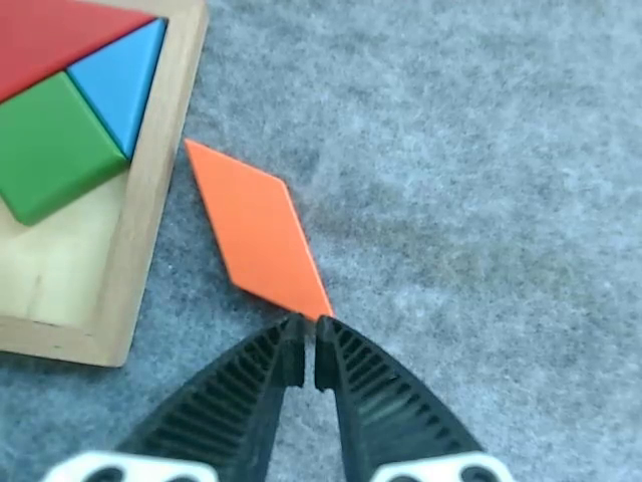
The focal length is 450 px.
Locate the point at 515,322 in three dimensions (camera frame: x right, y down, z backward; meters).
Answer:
(0.060, 0.026, -0.148)

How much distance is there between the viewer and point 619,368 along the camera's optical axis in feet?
0.485

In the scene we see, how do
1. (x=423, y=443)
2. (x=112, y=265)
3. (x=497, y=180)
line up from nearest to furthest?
1. (x=423, y=443)
2. (x=112, y=265)
3. (x=497, y=180)

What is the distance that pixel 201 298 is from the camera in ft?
0.460

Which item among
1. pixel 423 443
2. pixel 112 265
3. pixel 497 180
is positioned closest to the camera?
pixel 423 443

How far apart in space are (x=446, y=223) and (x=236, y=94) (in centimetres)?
8.4

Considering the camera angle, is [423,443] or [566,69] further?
[566,69]

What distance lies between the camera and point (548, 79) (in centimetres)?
16.8

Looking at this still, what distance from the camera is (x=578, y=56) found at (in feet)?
0.561

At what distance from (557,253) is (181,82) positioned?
13.6 cm

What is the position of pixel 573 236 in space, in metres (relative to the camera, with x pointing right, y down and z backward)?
(0.082, -0.002, -0.155)

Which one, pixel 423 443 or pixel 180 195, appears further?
pixel 180 195

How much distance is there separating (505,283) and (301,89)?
95 millimetres

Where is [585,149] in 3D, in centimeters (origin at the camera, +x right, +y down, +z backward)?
(9.1, -3.3, -16.3)

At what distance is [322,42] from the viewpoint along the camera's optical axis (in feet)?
0.530

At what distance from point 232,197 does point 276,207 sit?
0.53 inches

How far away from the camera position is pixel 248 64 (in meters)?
0.157

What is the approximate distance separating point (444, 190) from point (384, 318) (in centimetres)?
4.8

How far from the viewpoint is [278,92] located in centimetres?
15.6

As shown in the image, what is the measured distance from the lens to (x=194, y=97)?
153 mm

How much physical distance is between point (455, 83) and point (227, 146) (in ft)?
0.277

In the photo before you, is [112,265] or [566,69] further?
[566,69]

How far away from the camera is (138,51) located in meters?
0.146
